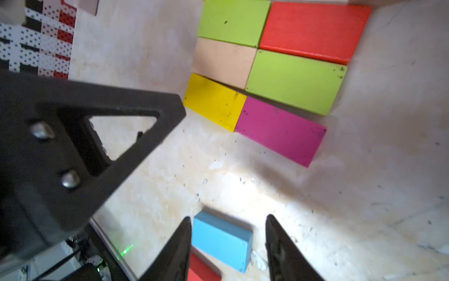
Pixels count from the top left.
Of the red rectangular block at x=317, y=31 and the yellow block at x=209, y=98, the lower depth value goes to the red rectangular block.
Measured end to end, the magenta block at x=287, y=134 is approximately 5.9 centimeters.
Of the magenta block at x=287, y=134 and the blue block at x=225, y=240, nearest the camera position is the magenta block.
